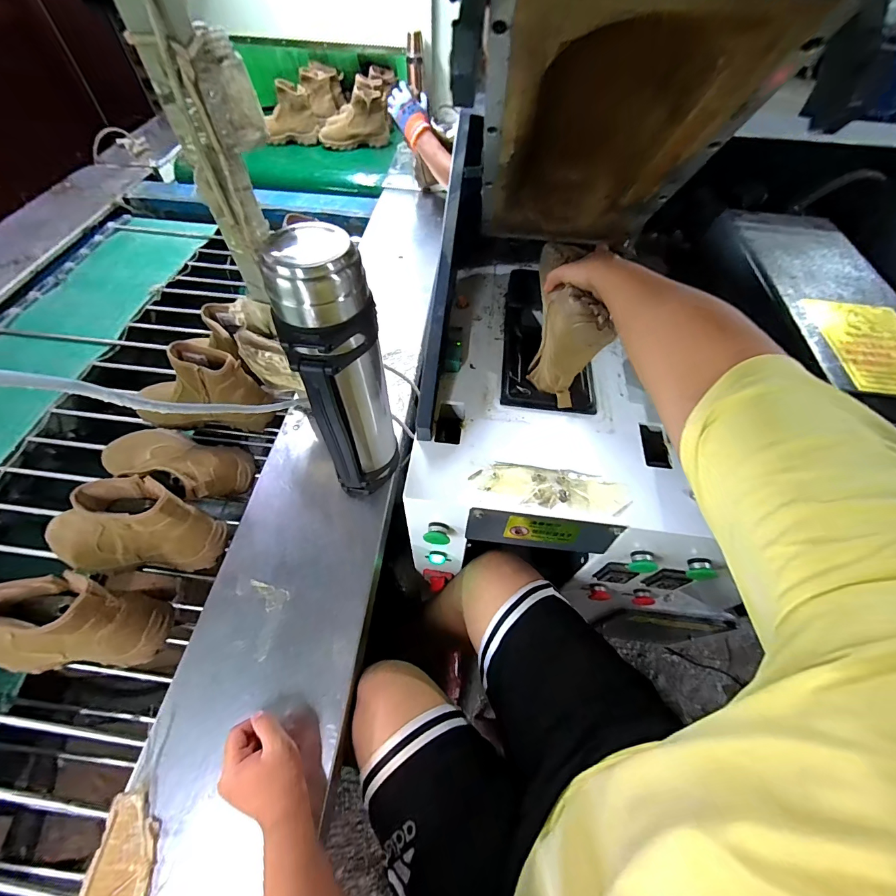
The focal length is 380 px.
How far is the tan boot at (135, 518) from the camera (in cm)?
56.0
